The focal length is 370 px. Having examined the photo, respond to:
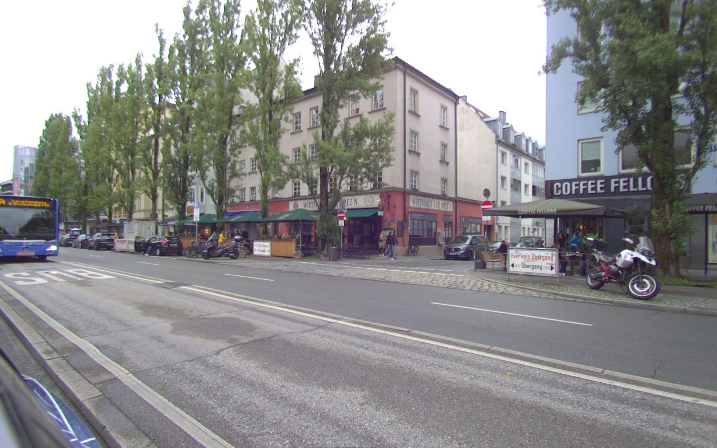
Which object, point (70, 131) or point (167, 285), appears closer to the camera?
point (167, 285)

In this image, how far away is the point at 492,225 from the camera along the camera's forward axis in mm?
39901

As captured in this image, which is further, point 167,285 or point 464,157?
point 464,157

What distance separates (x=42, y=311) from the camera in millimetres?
6469

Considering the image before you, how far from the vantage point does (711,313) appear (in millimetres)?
7299

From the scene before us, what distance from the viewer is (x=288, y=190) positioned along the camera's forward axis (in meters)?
34.5

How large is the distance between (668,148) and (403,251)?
16.8 meters

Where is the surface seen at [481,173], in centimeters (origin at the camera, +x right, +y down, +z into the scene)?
(1428, -533, 4133)

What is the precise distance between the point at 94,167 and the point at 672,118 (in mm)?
62577

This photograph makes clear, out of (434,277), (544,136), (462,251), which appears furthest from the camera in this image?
(462,251)

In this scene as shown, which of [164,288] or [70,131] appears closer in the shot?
[164,288]

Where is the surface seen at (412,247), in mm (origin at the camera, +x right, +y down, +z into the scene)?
(4462, 1779, 27692)

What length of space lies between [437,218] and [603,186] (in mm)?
13796

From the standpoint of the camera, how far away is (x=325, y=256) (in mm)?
21348

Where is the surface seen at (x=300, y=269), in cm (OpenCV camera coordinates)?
(-237, 204, 1663)

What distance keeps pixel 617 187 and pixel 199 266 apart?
68.3 feet

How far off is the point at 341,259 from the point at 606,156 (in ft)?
47.2

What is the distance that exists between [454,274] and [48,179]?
3487 inches

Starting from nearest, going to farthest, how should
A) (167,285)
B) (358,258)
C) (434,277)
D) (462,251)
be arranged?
1. (167,285)
2. (434,277)
3. (358,258)
4. (462,251)

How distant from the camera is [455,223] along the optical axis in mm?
33337

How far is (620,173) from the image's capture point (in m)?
17.8

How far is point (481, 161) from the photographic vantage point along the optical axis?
41399 mm

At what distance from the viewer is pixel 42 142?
74738 millimetres
